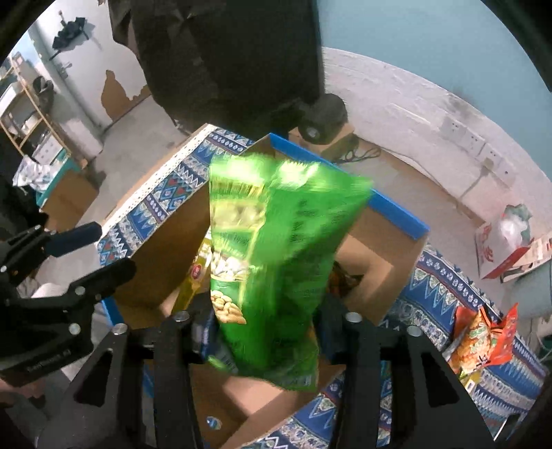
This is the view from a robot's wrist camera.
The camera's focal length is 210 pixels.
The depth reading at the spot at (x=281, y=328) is 80 mm.
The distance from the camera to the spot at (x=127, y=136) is 1373 mm.
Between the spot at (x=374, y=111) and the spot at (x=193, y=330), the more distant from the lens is the spot at (x=374, y=111).
